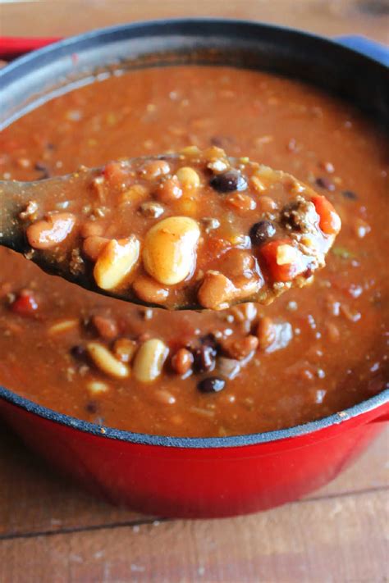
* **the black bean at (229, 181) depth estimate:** 0.322 meters.
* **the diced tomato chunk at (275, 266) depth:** 0.307 meters.
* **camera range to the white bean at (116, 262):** 0.308 meters.
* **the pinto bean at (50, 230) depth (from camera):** 0.313 meters.
